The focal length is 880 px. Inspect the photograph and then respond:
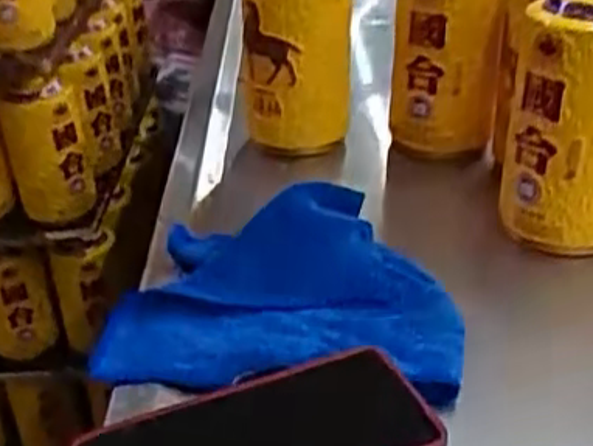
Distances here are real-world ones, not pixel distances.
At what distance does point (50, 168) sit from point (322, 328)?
1.882 ft

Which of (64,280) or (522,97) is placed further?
(64,280)

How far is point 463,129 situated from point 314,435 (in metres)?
0.309

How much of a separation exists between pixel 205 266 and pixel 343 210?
0.097m

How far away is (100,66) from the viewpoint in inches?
42.28

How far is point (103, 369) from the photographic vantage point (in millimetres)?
479

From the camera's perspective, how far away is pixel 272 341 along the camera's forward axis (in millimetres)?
515

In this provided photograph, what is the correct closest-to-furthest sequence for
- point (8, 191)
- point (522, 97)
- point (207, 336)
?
point (207, 336)
point (522, 97)
point (8, 191)

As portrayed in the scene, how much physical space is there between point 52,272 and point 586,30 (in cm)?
73.1

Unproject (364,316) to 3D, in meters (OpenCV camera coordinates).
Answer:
(0.040, 0.056, 0.526)

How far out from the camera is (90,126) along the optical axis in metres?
1.105

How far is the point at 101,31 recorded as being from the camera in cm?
114.9

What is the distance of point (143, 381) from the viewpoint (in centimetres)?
47.7

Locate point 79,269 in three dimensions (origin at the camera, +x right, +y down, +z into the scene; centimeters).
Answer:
(-26.4, 5.7, 106.6)

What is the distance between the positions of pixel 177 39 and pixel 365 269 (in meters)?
1.027

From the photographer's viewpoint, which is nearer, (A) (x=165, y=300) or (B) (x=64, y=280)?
(A) (x=165, y=300)

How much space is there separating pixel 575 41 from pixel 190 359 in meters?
0.302

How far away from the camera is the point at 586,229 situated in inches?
24.05

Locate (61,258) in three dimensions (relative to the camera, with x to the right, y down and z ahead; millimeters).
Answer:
(-282, 43, 1052)

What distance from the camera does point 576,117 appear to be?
55.9 cm

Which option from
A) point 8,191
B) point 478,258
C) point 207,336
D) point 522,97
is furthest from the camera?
point 8,191

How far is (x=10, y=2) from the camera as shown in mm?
883

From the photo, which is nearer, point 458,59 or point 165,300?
point 165,300
